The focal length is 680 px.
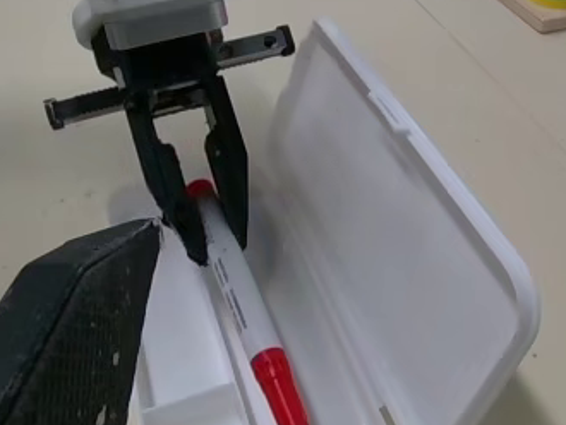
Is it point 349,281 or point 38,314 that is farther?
point 349,281

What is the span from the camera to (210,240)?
31.2 cm

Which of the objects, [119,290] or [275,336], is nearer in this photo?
[119,290]

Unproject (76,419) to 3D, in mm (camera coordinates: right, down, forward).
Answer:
(-21, 22, 74)

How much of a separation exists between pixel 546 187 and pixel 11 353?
13.59 inches

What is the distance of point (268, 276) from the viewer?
32.4 centimetres

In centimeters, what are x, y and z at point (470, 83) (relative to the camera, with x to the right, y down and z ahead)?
(12.7, -8.7, 44.5)

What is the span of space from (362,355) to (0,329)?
22.9cm

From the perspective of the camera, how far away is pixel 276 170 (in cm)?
36.9

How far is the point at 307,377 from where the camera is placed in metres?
0.28

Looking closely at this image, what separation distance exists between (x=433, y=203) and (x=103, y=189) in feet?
0.69

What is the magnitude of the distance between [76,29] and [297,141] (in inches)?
4.64

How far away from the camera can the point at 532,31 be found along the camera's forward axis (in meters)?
0.49

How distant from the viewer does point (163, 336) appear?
30.4 cm

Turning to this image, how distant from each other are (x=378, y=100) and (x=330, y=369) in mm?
114

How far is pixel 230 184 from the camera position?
0.32 m

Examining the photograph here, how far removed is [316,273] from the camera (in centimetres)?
32.2

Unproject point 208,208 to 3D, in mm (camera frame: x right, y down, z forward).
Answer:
(-35, -2, 324)

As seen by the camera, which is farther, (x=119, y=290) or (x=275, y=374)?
(x=275, y=374)

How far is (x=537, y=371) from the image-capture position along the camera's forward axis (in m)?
0.28

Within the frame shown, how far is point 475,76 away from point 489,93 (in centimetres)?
2.3
